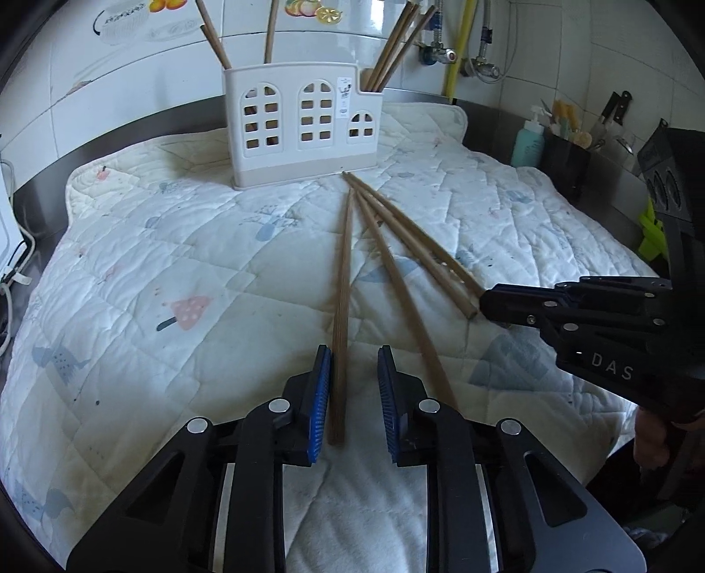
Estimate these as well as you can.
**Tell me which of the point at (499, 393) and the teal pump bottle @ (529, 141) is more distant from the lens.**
I think the teal pump bottle @ (529, 141).

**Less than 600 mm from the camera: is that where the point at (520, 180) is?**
yes

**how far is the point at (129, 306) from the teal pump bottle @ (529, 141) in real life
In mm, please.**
roughly 681 mm

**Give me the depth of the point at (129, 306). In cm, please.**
I'd estimate 13.8 cm.

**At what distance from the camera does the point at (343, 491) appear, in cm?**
8.2 cm or so.

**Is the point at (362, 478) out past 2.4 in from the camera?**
yes

